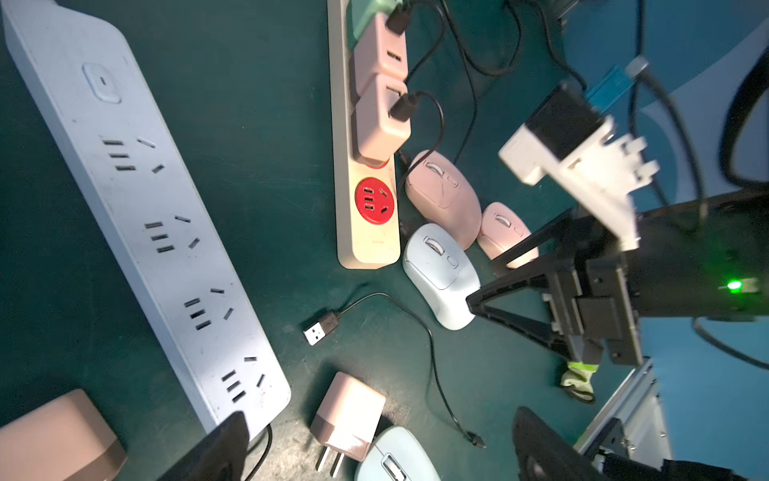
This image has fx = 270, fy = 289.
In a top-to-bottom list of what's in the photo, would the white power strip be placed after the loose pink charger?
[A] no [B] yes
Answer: A
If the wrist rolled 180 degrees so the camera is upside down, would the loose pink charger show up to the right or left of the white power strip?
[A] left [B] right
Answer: A
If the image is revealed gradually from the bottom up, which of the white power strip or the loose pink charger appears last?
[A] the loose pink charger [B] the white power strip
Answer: B
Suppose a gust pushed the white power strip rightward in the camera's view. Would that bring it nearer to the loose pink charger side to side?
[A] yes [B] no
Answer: A
